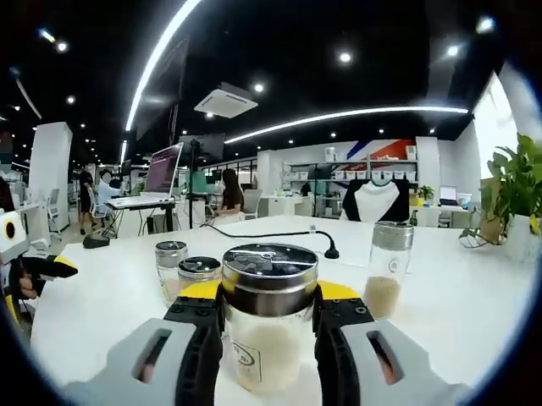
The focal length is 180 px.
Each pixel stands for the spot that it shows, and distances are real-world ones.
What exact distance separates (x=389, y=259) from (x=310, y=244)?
356mm

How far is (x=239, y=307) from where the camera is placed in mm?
82

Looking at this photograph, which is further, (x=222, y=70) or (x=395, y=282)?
(x=222, y=70)

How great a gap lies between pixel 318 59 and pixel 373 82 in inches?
46.09

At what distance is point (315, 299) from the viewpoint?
3.56 inches

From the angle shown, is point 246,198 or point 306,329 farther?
point 246,198

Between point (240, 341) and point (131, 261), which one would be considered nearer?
point (240, 341)

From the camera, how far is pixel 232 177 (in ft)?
7.708

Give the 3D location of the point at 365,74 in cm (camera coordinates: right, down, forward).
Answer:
(163.2, -220.1, 212.0)

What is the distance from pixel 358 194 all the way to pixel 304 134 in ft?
16.180

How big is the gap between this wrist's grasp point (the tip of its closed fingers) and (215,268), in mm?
62

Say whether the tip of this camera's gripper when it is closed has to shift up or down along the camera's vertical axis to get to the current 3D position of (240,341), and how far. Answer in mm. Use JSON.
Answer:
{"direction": "down", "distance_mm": 28}

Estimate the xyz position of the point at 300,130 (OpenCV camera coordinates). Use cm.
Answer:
(95.6, -226.2, 521.7)

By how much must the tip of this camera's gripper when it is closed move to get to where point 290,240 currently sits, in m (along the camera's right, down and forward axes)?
(0.056, 0.064, 0.425)

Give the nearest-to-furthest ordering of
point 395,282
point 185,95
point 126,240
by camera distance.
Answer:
point 395,282, point 126,240, point 185,95

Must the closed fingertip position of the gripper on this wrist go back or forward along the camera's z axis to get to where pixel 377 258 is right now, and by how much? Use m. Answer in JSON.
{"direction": "forward", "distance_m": 0.044}

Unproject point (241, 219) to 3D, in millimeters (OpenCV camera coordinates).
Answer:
(-368, 219, 2344)

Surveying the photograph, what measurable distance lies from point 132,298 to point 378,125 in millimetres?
5596

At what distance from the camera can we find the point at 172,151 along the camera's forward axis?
688 millimetres

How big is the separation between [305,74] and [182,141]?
7.431ft

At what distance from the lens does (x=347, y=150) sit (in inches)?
197.66

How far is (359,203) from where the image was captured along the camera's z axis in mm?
1011

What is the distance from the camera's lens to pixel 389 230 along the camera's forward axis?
16.1cm

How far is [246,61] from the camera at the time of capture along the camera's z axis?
6.890 feet

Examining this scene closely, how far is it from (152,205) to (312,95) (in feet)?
11.864

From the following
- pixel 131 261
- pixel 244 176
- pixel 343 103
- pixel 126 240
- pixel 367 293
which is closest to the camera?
pixel 367 293

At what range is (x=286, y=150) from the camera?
5.831 m
